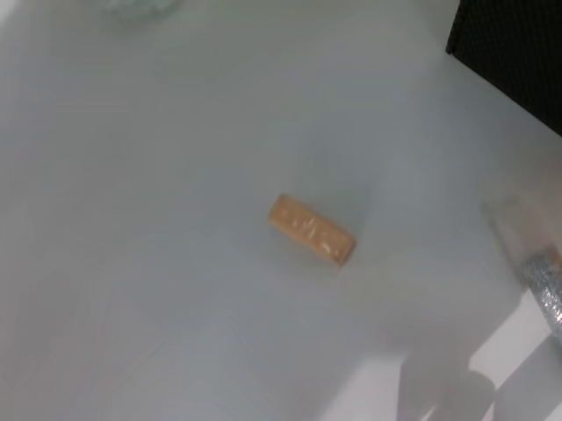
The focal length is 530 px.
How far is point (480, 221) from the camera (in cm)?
20.2
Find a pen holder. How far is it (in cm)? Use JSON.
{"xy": [518, 45], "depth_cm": 17.5}
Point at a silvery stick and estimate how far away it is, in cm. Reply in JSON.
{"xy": [544, 290], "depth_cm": 19.1}
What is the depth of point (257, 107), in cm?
22.2
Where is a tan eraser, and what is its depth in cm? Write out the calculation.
Position in the image: (312, 230)
Edges: (273, 205), (350, 254)
Span in the image = √((350 - 273)² + (254 - 205)²) = 91 px
True span ≈ 3.3 cm
Depth = focal length × true span / span in the image = 530 × 3.3 / 91 = 19.2 cm
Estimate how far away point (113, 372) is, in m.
0.213
